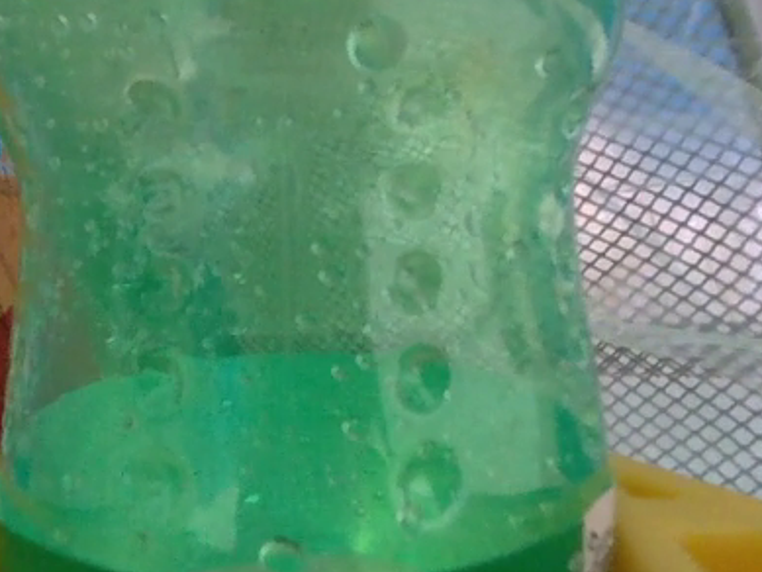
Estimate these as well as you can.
Scanning the photo from its right edge to its left, does the centre come before or after the bin near [729, 226]?
[A] before [B] after
Answer:
[B]
Is the pixel column number of the bin near [729, 226] higher than that of the image's centre column?
[A] no [B] yes
Answer:
[B]
